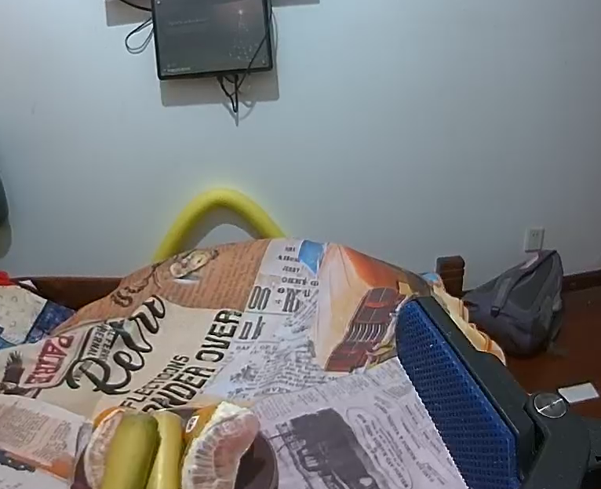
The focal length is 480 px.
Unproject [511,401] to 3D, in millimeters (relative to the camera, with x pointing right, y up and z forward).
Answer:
(46, -34, 92)

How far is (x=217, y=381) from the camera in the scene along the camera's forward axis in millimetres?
620

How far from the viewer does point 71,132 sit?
1.620m

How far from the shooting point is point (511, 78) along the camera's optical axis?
162.9cm

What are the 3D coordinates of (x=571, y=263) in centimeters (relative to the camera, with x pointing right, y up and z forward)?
(120.9, -12.7, 191.3)

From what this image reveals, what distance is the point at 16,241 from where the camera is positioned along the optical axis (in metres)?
1.754

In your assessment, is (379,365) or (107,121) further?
(107,121)

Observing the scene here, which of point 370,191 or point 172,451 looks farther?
point 370,191

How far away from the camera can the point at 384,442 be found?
485mm

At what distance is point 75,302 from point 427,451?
974 millimetres

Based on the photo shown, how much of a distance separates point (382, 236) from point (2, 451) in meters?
1.543

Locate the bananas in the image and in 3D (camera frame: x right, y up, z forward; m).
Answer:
(130, 463), at (-0.134, -0.194, 0.372)

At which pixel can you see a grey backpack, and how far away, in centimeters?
[519,298], 151.8 centimeters

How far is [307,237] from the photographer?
5.892 ft

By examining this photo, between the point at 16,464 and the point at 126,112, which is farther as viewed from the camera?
the point at 126,112

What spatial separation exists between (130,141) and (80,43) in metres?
0.415

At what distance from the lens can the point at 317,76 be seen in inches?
62.99

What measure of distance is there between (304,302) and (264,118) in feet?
3.241

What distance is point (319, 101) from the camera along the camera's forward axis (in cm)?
163.0
